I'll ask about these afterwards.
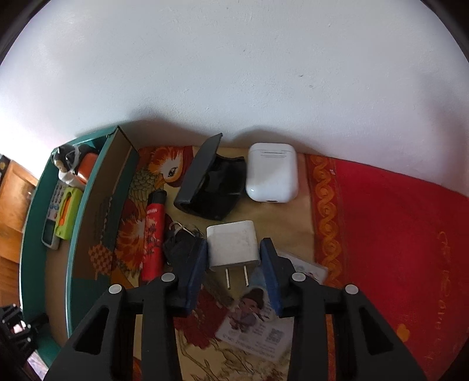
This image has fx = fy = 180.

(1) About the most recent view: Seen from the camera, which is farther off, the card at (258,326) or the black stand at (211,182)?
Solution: The black stand is farther.
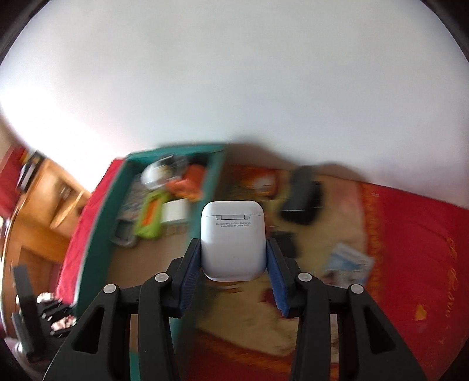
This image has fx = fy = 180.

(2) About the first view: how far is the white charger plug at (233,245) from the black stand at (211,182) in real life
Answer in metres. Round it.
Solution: Just about 0.07 metres.
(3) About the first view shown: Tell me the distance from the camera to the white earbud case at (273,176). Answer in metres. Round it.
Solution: The camera is 0.15 metres from the white earbud case at (273,176).
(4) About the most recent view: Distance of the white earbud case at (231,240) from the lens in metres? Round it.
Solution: 0.11 metres from the camera.
